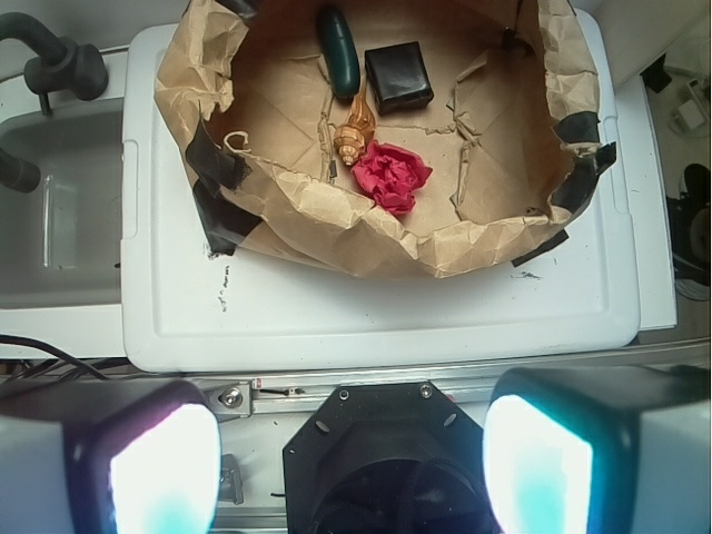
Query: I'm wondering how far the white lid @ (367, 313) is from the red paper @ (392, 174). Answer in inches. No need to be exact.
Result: 4 inches
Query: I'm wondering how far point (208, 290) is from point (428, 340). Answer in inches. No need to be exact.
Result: 7 inches
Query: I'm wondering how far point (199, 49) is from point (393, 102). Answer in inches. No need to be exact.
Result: 6 inches
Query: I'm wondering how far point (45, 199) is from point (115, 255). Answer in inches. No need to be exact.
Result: 4 inches
